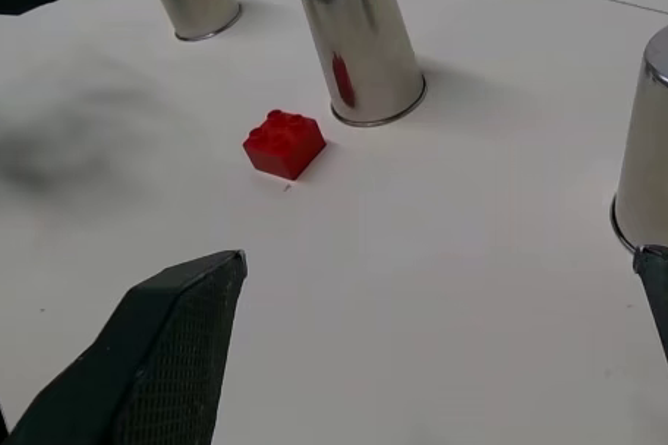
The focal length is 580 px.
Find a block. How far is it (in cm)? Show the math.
Location: (281, 148)
Endpoints: (259, 171), (306, 117)
Size in the image = √((306 − 259)² + (171 − 117)²) = 72 px
Real size ≈ 4.0 cm
Depth = focal length × real size / size in the image = 580 × 4.0 / 72 = 32.2 cm
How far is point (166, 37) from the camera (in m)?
0.47
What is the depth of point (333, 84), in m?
0.31
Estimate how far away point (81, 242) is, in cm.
31.6
